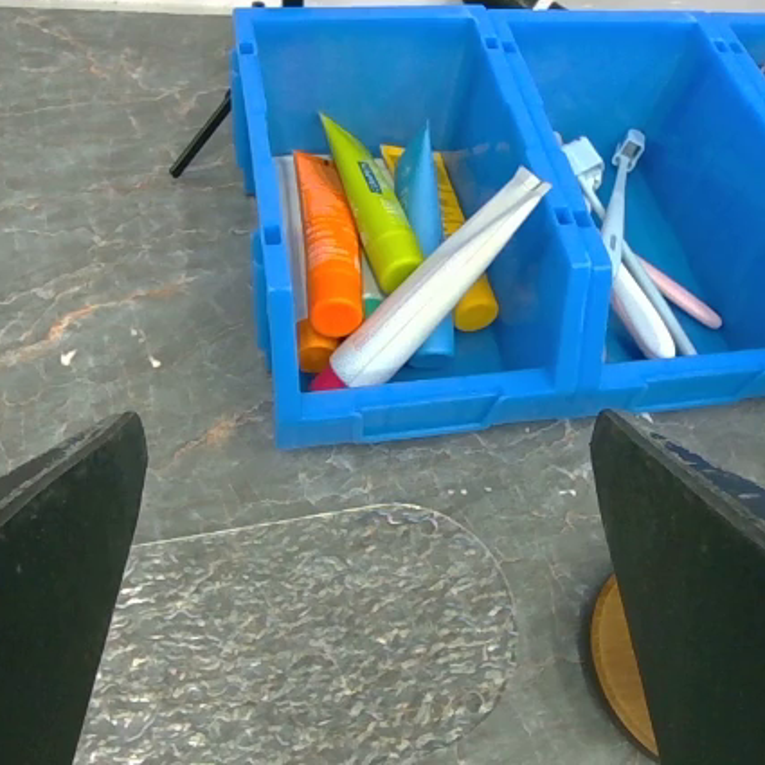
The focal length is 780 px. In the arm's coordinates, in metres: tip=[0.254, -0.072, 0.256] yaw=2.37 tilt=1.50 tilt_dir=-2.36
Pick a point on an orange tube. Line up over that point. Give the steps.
Orange tube: at (330, 243)
Spot straight below the gripper: (304, 692)
Offset right in the image ≈ 0.002 m
Offset up in the image ≈ 0.216 m
Image right, in the arm's axes = (cos(yaw), sin(yaw)) = (cos(2.37), sin(2.37)) = (-0.717, 0.697)
Image up, in the arm's axes = (-sin(yaw), cos(yaw)) = (-0.697, -0.717)
Move = offset right × image right + offset up × image up = 0.002 × (-0.717, 0.697) + 0.216 × (-0.697, -0.717) = (-0.152, -0.153) m
Goal = tip + move = (0.254, -0.072) + (-0.152, -0.153) = (0.102, -0.225) m
Distance to move = √((-0.152)² + (-0.153)²) = 0.216 m
Lined up before moving (within 0.02 m)? 0.216 ≥ 0.02, so no
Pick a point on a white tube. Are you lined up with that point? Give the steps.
White tube: at (440, 270)
Spot straight below the gripper: (304, 692)
Offset right in the image ≈ 0.055 m
Offset up in the image ≈ 0.177 m
Image right, in the arm's axes = (cos(yaw), sin(yaw)) = (cos(2.37), sin(2.37)) = (-0.717, 0.697)
Image up, in the arm's axes = (-sin(yaw), cos(yaw)) = (-0.697, -0.717)
Move = offset right × image right + offset up × image up = 0.055 × (-0.717, 0.697) + 0.177 × (-0.697, -0.717) = (-0.163, -0.089) m
Goal = tip + move = (0.254, -0.072) + (-0.163, -0.089) = (0.091, -0.161) m
Distance to move = √((-0.163)² + (-0.089)²) = 0.186 m
Lined up (within 0.02 m)? 0.186 ≥ 0.02, so no
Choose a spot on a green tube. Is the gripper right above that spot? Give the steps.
Green tube: at (373, 207)
Spot straight below the gripper: (304, 692)
Offset right in the image ≈ 0.025 m
Offset up in the image ≈ 0.241 m
Image right, in the arm's axes = (cos(yaw), sin(yaw)) = (cos(2.37), sin(2.37)) = (-0.717, 0.697)
Image up, in the arm's axes = (-sin(yaw), cos(yaw)) = (-0.697, -0.717)
Move = offset right × image right + offset up × image up = 0.025 × (-0.717, 0.697) + 0.241 × (-0.697, -0.717) = (-0.186, -0.155) m
Goal = tip + move = (0.254, -0.072) + (-0.186, -0.155) = (0.068, -0.227) m
Distance to move = √((-0.186)² + (-0.155)²) = 0.242 m
Lined up (within 0.02 m)? 0.242 ≥ 0.02, so no
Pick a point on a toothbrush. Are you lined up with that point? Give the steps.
Toothbrush: at (620, 198)
Spot straight below the gripper: (304, 692)
Offset right in the image ≈ 0.190 m
Offset up in the image ≈ 0.291 m
Image right, in the arm's axes = (cos(yaw), sin(yaw)) = (cos(2.37), sin(2.37)) = (-0.717, 0.697)
Image up, in the arm's axes = (-sin(yaw), cos(yaw)) = (-0.697, -0.717)
Move = offset right × image right + offset up × image up = 0.190 × (-0.717, 0.697) + 0.291 × (-0.697, -0.717) = (-0.339, -0.076) m
Goal = tip + move = (0.254, -0.072) + (-0.339, -0.076) = (-0.085, -0.148) m
Distance to move = √((-0.339)² + (-0.076)²) = 0.347 m
Lined up (within 0.02 m)? 0.347 ≥ 0.02, so no
